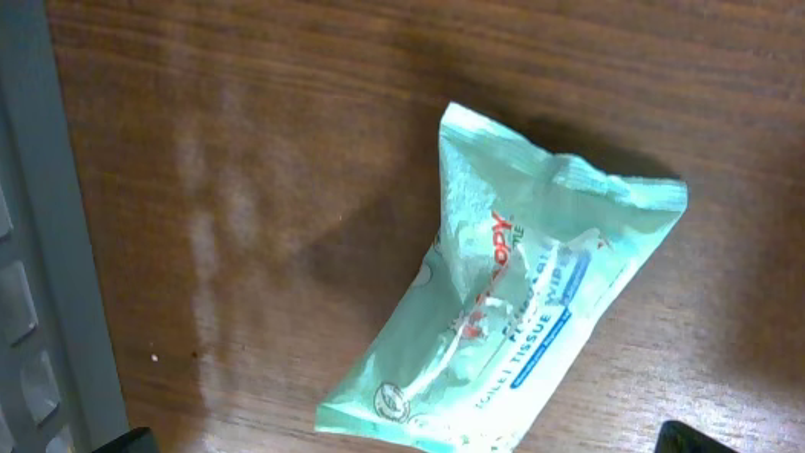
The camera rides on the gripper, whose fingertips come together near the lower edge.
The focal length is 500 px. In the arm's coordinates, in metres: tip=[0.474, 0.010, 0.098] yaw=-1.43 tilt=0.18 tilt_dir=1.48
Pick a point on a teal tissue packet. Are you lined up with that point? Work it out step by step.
Teal tissue packet: at (554, 227)
Spot straight below the gripper: (448, 289)
Offset right in the image ≈ 0.031 m
Offset up in the image ≈ 0.024 m
Image right, in the arm's axes = (cos(yaw), sin(yaw)) = (cos(-1.43), sin(-1.43)) = (0.140, -0.990)
Image up, in the arm's axes = (-sin(yaw), cos(yaw)) = (0.990, 0.140)
Move = offset right × image right + offset up × image up = 0.031 × (0.140, -0.990) + 0.024 × (0.990, 0.140) = (0.028, -0.027) m
New position = tip + move = (0.474, 0.010) + (0.028, -0.027) = (0.502, -0.017) m
Distance to move = √(0.028² + (-0.027)²) = 0.039 m
Lined up (within 0.02 m)? 0.039 ≥ 0.02, so no
